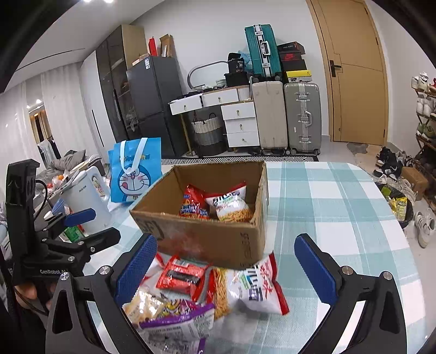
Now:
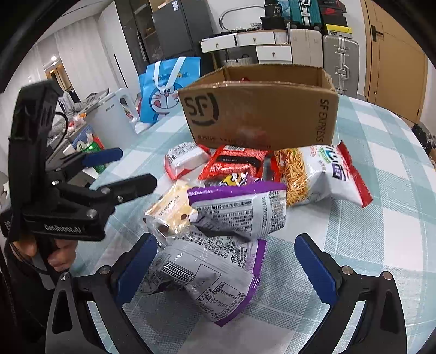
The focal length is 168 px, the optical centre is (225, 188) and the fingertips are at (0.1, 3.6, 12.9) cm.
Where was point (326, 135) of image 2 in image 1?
[252, 254]
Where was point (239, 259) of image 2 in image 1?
[182, 353]
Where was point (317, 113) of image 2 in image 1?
[240, 241]
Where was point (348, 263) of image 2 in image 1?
out of view
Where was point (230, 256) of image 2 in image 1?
[175, 352]
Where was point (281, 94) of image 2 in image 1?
[208, 229]
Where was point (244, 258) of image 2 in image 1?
[187, 352]
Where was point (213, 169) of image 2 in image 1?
[165, 282]
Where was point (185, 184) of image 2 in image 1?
[146, 291]
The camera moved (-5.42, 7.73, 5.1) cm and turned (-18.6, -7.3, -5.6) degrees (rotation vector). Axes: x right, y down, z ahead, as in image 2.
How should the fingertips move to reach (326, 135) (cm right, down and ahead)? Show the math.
Same point in image 1: (252, 254)
Lens distortion: too large to triangulate
Depth ~ 15.0 cm
Right of the camera ~ 10.7 cm
Down from the camera ~ -5.7 cm
Offset = (right, down, depth) - fingertips = (10.7, -5.7, 15.0) - (0.1, 3.6, 12.9) = (10.6, -9.3, 2.1) cm
Would the fingertips close on that exact spot? no
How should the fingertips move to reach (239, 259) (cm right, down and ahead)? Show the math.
Same point in image 1: (182, 353)
Lens distortion: too large to triangulate
Depth ~ 11.4 cm
Right of the camera ~ 1.0 cm
Down from the camera ~ 5.1 cm
Offset = (right, down, depth) - fingertips = (1.0, 5.1, 11.4) - (0.1, 3.6, 12.9) = (0.9, 1.5, -1.5) cm
Would the fingertips close on that exact spot? maybe
